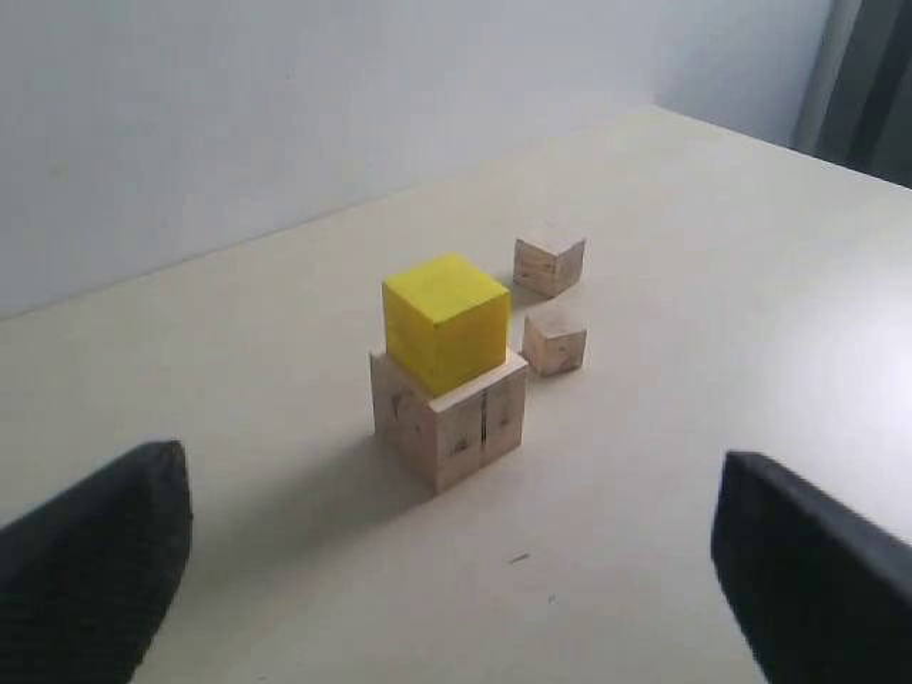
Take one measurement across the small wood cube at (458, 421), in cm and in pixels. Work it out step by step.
Actual span ≈ 10.7 cm
Endpoints: (375, 422), (522, 421)
Span in the image = √((522 − 375)² + (422 − 421)²) = 147 px
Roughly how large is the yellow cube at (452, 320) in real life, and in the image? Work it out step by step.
Actual span ≈ 9.2 cm
Endpoints: (386, 347), (509, 298)
Span in the image = √((509 − 386)² + (347 − 298)²) = 132 px
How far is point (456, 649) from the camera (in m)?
0.396
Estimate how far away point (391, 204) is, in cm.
84.2
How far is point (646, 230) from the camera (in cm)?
79.0
